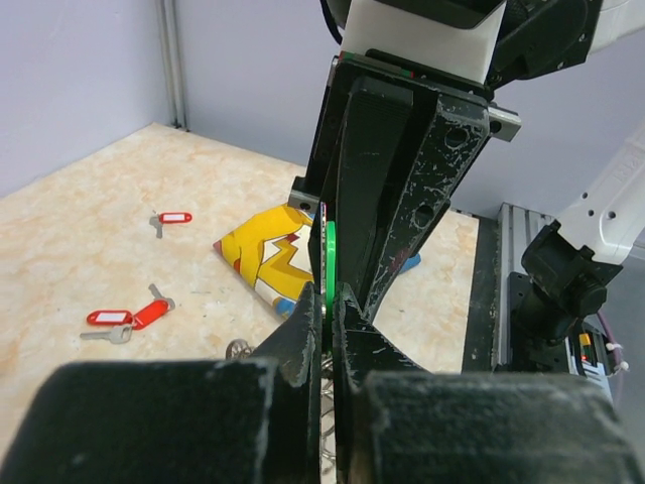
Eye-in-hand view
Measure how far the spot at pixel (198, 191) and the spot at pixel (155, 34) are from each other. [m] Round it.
About 0.37 meters.
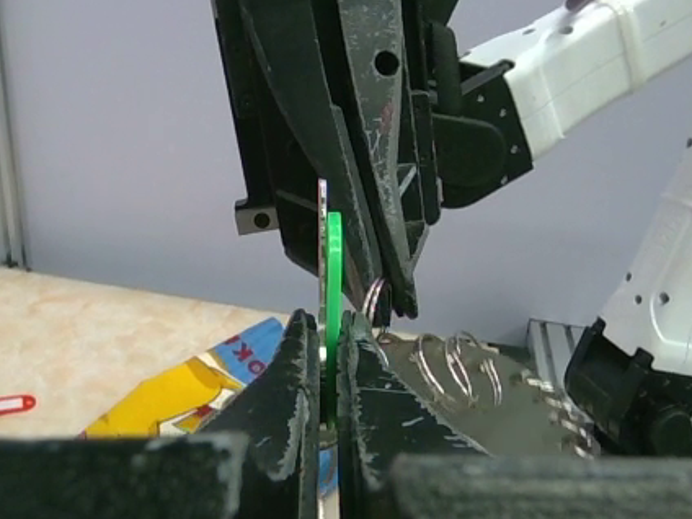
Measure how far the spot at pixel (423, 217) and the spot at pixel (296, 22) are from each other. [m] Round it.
About 0.08 meters.
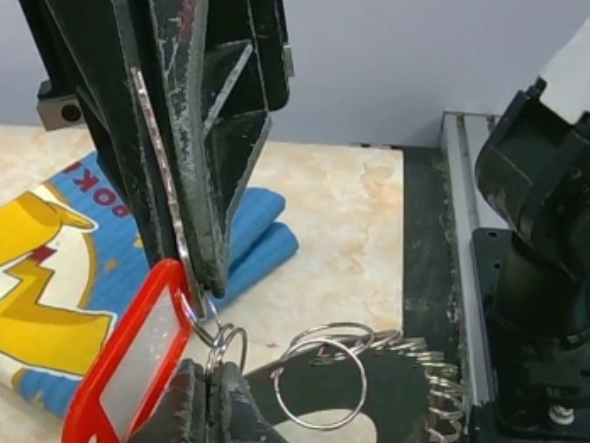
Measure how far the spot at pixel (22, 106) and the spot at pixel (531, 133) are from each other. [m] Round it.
About 0.60 meters.
